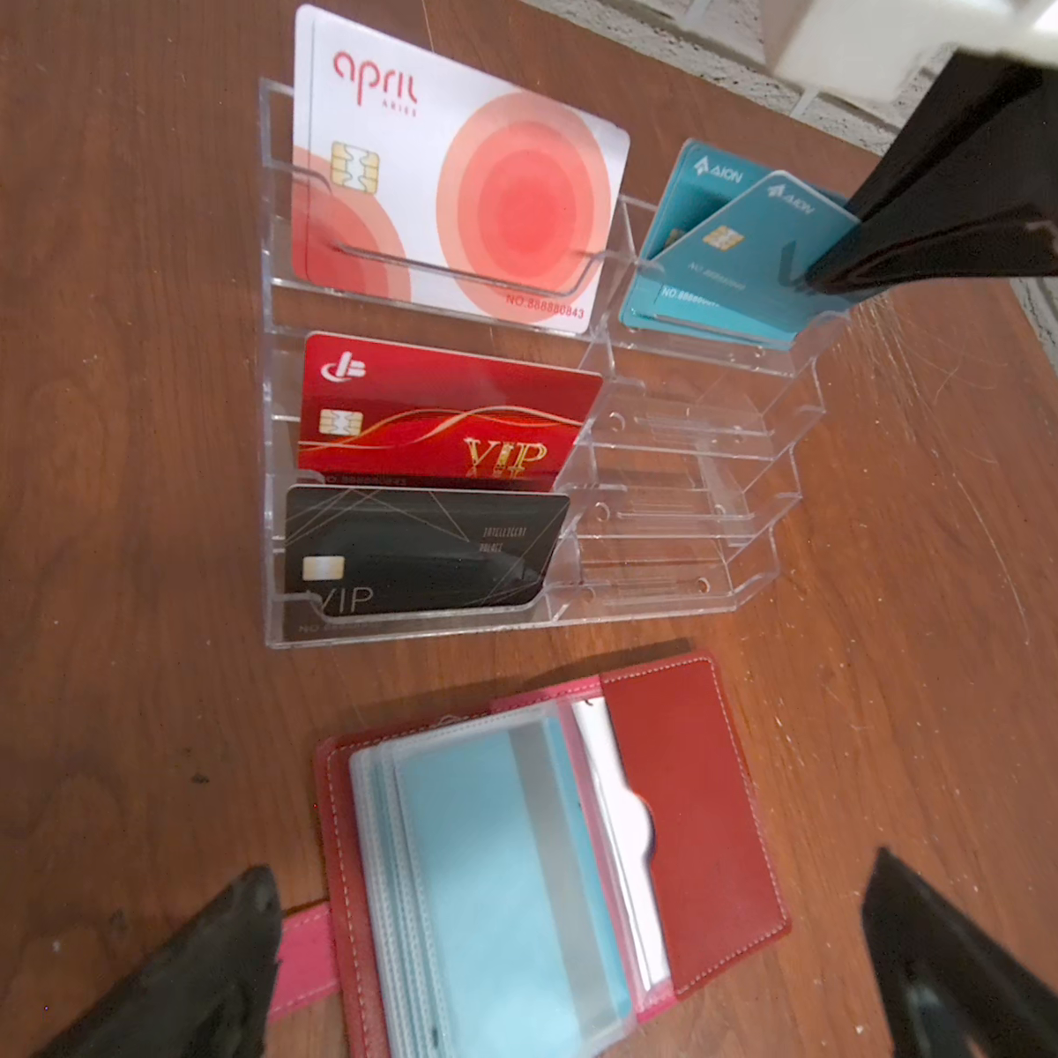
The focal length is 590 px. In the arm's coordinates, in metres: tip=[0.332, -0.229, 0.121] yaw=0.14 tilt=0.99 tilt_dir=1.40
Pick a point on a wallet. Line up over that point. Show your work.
Wallet: at (689, 805)
Spot straight below the gripper: (432, 883)
Gap right in the image ≈ 0.097 m
Gap up in the image ≈ 0.023 m
Image right, in the arm's axes = (cos(yaw), sin(yaw)) = (cos(0.14), sin(0.14)) = (0.990, 0.140)
Image up, in the arm's axes = (-sin(yaw), cos(yaw)) = (-0.140, 0.990)
Move = gap right × image right + gap up × image up = 0.097 × (0.990, 0.140) + 0.023 × (-0.140, 0.990) = (0.093, 0.036) m
New position = tip + move = (0.332, -0.229) + (0.093, 0.036) = (0.425, -0.193) m
Distance to move = √(0.093² + 0.036²) = 0.100 m
Already lined up (within 0.02 m)? 0.100 ≥ 0.02, so no
